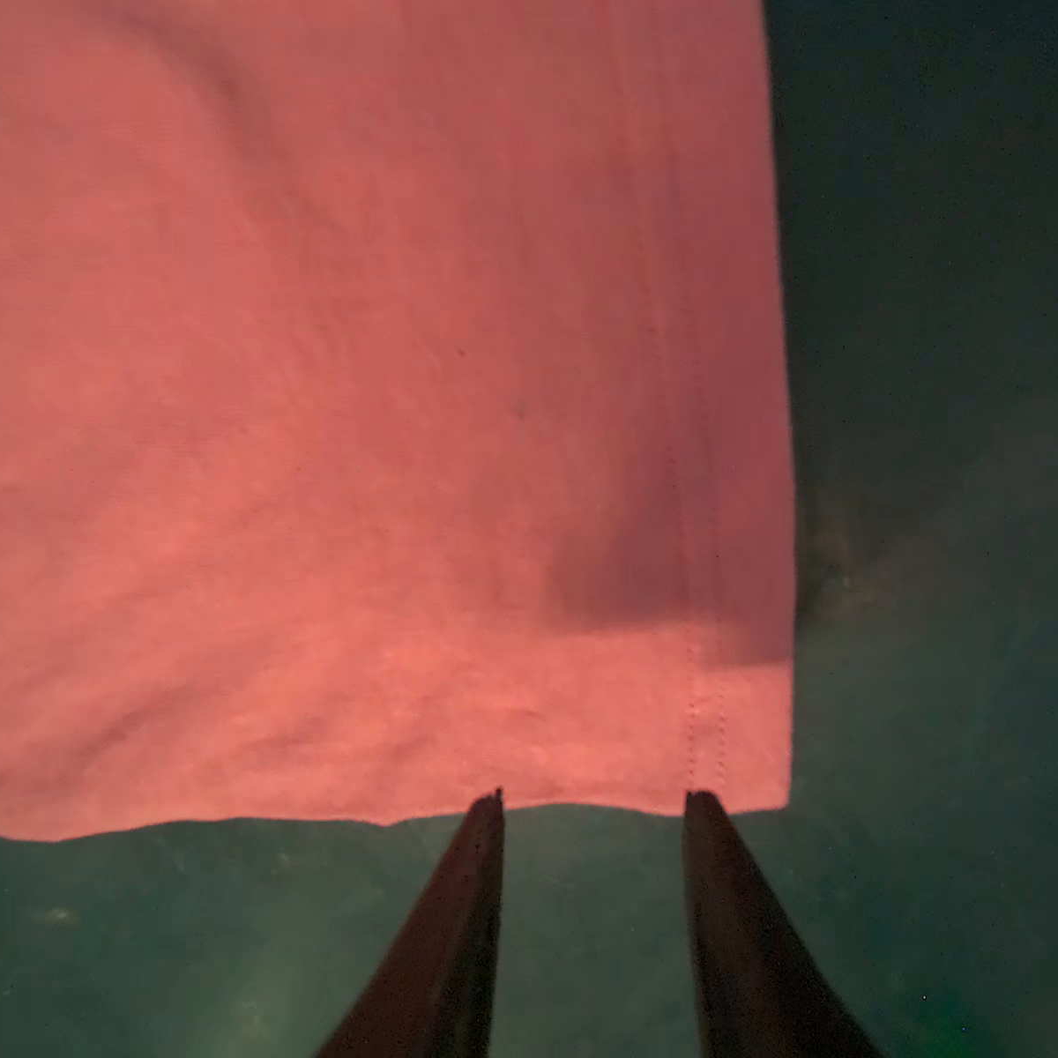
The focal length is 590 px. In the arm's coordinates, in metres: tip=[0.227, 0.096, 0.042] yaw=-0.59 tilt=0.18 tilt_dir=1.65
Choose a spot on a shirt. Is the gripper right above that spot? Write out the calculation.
Shirt: pixel (193, 413)
Going straight down, the gripper lands at: (594, 701)
Gap right in the image: about -0.075 m
Gap up in the image: about 0.056 m
Image right, in the arm's axes = (cos(yaw), sin(yaw)) = (cos(-0.59), sin(-0.59)) = (0.831, -0.556)
Image up, in the arm's axes = (-sin(yaw), cos(yaw)) = (0.556, 0.831)
Move = gap right * image right + gap up * image up = -0.075 * (0.831, -0.556) + 0.056 * (0.556, 0.831) = (-0.031, 0.088) m
New position = tip + move = (0.227, 0.096) + (-0.031, 0.088) = (0.196, 0.184) m
Length of the move = sqrt((-0.031)^2 + 0.088^2) = 0.093 m
Lined up (within 0.02 m)? 0.093 >= 0.02, so no
